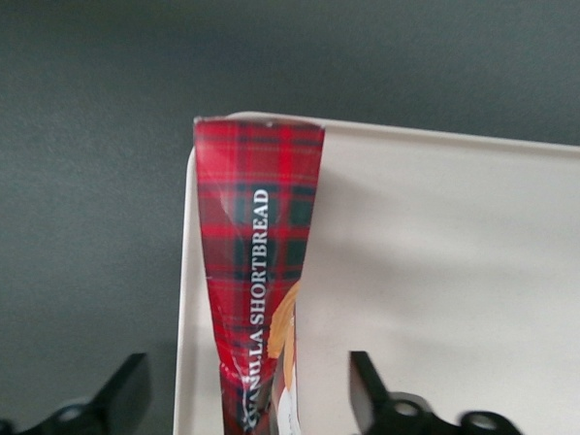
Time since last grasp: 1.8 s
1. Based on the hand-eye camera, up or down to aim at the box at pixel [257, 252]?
Up
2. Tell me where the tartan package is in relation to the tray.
The tartan package is on the left side of the tray.
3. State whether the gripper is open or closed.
The gripper is open.
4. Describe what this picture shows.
A red tartan package labelled as vanilla shortbread lies at the edge of a cream tray on a dark grey surface, with two black gripper fingers visible at the bottom.
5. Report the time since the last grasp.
1.8 s
